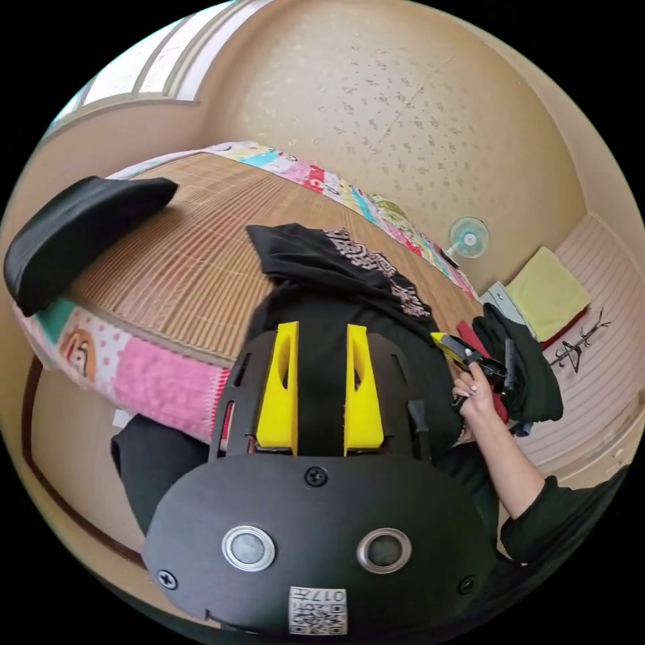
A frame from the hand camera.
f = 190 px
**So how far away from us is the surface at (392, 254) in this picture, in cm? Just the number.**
69.2

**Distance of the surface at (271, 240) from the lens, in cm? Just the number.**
29.9

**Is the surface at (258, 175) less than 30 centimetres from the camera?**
No.

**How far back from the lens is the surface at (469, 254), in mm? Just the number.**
1333

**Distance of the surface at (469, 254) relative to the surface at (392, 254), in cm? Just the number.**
126.9

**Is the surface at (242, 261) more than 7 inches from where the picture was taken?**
Yes.

